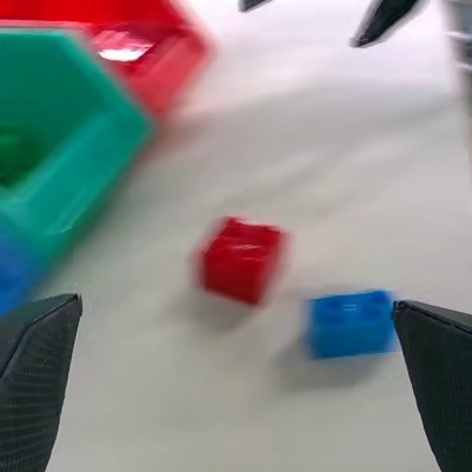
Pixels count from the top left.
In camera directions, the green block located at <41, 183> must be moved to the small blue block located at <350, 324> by 12.4 cm to the right, 5.9 cm down and 3.0 cm back.
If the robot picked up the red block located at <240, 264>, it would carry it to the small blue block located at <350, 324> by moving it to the right in the frame.
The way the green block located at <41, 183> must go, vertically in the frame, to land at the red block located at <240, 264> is down.
